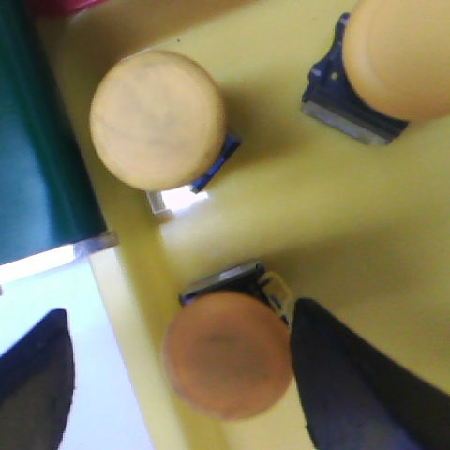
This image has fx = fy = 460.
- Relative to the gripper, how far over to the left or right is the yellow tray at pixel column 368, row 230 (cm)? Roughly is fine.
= 8 to the right
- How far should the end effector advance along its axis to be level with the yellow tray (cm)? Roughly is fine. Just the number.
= 8
